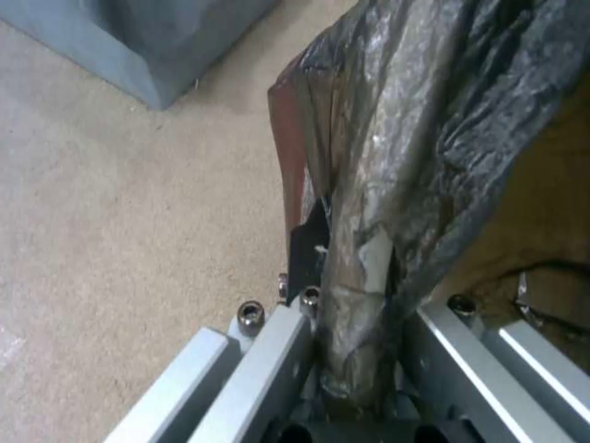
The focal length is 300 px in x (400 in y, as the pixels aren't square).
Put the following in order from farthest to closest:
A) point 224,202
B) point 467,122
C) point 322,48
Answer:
1. point 224,202
2. point 322,48
3. point 467,122

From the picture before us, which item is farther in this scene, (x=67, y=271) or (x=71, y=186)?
(x=71, y=186)

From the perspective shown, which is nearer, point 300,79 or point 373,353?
point 373,353

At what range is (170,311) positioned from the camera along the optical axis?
381 mm

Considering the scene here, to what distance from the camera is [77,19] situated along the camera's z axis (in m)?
0.52

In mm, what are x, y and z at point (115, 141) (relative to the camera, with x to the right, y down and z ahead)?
(-309, -105, 519)

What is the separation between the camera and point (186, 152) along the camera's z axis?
50.7 cm

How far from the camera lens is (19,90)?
588 millimetres

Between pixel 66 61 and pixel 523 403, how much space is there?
82.5cm

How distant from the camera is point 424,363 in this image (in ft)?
0.30

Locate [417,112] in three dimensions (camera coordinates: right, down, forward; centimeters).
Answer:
(3.2, -2.1, 7.8)

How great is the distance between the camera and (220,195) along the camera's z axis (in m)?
0.47

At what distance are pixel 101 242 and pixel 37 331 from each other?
0.11 meters

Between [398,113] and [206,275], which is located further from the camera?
[206,275]

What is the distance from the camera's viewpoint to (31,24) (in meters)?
0.63

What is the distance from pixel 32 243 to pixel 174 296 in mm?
223

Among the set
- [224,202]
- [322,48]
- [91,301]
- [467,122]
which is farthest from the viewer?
[224,202]

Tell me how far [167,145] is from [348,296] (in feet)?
1.65

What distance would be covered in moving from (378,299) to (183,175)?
45.6 centimetres

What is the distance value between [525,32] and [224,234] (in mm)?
394

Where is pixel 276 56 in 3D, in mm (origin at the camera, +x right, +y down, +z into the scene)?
(-39, -260, 632)

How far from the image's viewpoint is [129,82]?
550 millimetres

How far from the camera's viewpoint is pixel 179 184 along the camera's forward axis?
0.47m
